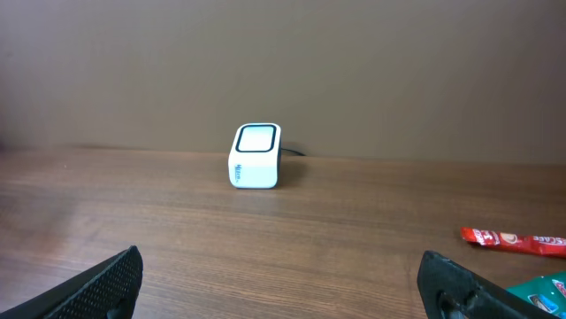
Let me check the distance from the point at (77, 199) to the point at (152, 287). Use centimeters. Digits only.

31.0

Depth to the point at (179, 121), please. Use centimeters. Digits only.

68.7

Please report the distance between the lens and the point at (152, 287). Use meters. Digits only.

0.329

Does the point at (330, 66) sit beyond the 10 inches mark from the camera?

Yes

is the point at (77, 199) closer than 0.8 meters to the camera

Yes

